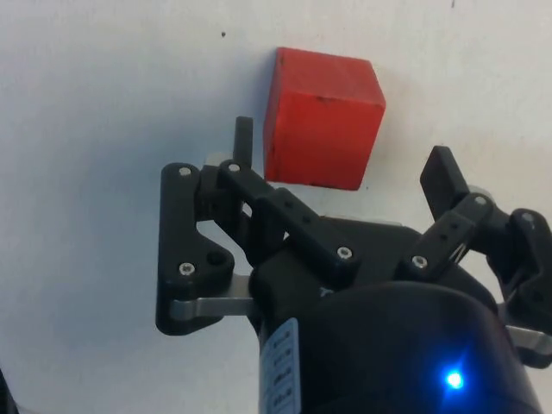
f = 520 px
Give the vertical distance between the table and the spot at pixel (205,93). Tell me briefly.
It's 0 cm up.
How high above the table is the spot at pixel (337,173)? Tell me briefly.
It's 5 cm up.
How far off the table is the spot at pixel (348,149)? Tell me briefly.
Its height is 5 cm.
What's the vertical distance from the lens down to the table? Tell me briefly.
It's 26 cm up.
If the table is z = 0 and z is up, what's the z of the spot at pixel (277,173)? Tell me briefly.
It's 5 cm up.
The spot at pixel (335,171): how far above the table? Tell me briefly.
It's 5 cm up.
